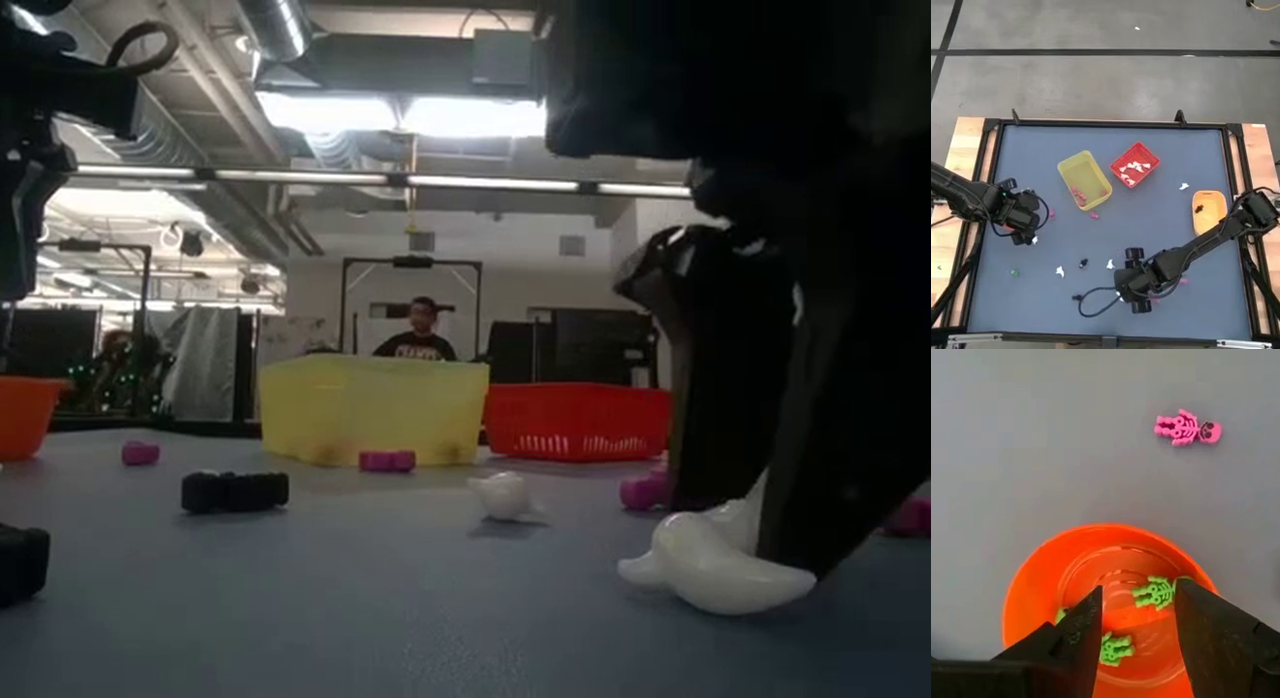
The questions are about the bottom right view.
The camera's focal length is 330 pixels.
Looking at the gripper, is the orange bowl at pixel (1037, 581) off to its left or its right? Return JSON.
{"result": "left"}
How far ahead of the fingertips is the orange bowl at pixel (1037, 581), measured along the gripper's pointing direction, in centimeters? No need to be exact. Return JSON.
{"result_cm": 7}
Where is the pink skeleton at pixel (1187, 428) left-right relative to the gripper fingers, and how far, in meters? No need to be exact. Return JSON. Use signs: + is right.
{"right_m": 0.04}
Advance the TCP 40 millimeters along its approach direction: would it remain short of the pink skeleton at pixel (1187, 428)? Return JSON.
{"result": true}
